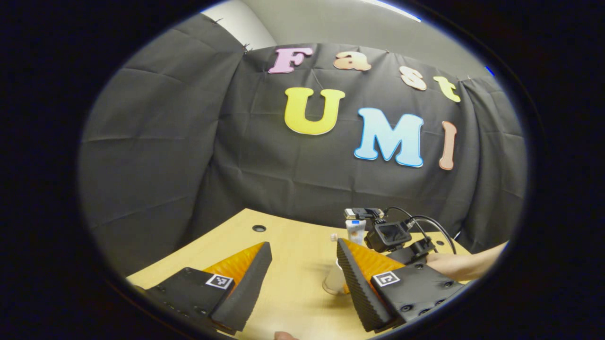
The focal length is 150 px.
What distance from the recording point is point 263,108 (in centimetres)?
88.2

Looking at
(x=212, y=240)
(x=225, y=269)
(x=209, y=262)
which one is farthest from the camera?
(x=212, y=240)

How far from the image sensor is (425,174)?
2.321 feet

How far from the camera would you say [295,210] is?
88.3 centimetres

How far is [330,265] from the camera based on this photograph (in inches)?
16.00

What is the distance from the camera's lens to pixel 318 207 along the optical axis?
0.856 m

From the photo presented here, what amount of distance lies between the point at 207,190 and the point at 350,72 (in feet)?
4.647

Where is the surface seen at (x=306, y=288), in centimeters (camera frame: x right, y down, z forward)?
(1.2, 34.3, 28.8)

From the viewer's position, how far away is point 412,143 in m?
0.720

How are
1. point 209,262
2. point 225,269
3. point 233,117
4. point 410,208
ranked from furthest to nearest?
point 233,117 → point 410,208 → point 209,262 → point 225,269

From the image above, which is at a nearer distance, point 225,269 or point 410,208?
point 225,269

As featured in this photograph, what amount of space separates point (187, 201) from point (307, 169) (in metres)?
0.844

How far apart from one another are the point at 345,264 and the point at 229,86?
1356mm

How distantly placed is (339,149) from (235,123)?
0.718 m

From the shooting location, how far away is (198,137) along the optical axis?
823 millimetres

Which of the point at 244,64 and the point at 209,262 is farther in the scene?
the point at 244,64

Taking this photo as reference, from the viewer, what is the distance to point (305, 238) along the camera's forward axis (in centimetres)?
57.6

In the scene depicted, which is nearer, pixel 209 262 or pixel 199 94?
pixel 209 262

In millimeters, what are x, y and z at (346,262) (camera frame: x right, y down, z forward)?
(36, 81, 99)

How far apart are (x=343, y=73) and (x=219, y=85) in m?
0.909

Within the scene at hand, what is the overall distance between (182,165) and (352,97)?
116.7 centimetres

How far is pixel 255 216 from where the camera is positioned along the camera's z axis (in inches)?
28.43

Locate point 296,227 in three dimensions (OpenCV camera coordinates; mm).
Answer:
(-25, 287, 671)
